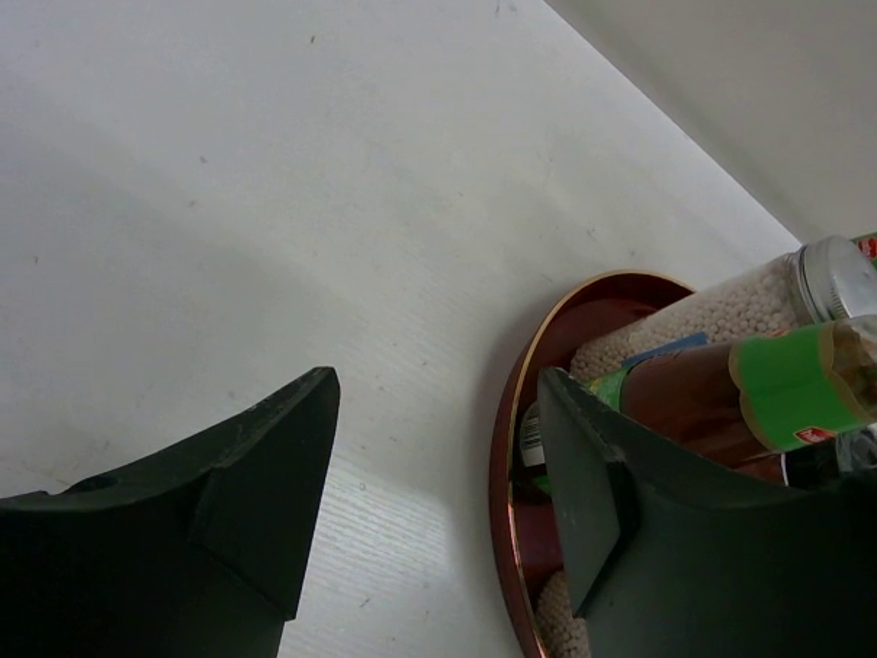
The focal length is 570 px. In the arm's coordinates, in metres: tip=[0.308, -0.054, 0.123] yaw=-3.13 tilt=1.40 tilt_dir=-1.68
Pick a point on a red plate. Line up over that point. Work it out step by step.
Red plate: at (612, 301)
Where the gripper would land: (289, 461)
Error right in the picture ≈ 0.194 m
Error up in the picture ≈ 0.127 m
Picture right, in the arm's axes = (cos(yaw), sin(yaw)) = (cos(-3.13), sin(-3.13)) = (-1.000, -0.012)
Picture up, in the arm's axes = (-sin(yaw), cos(yaw)) = (0.012, -1.000)
Move = error right · picture right + error up · picture up = 0.194 · (-1.000, -0.012) + 0.127 · (0.012, -1.000) = (-0.192, -0.129) m
New position = tip + move = (0.308, -0.054) + (-0.192, -0.129) = (0.116, -0.183) m
Distance to move = √((-0.192)² + (-0.129)²) = 0.231 m
Lined up before moving (within 0.02 m)? 0.231 ≥ 0.02, so no
